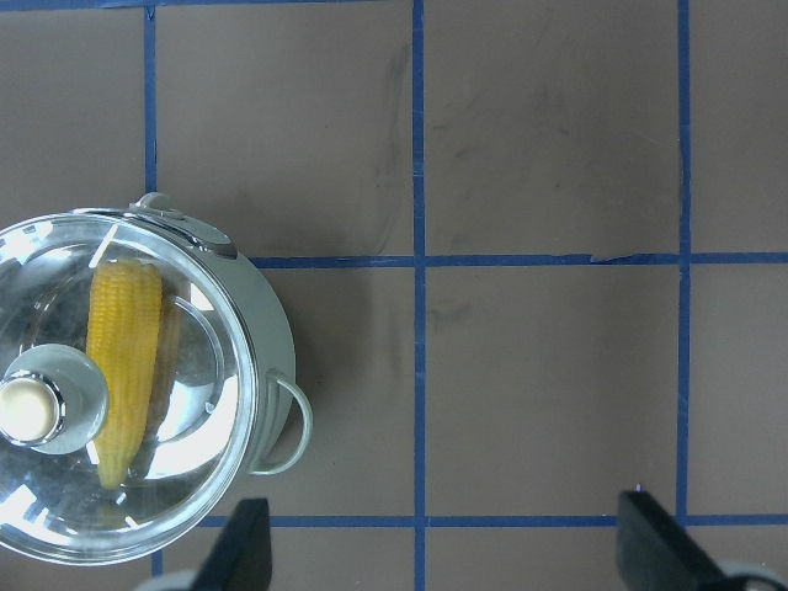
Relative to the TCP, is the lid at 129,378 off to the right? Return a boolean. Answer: False
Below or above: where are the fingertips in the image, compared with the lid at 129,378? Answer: In the image, the fingertips are below the lid at 129,378.
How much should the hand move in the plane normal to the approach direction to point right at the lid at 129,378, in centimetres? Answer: Shift 20.5 centimetres to the left and 2.4 centimetres down.
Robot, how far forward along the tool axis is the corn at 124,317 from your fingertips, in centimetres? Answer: Around 25.8 centimetres to go.
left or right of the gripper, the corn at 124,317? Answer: The corn at 124,317? left.
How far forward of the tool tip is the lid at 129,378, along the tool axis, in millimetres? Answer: Looks like 249 millimetres.
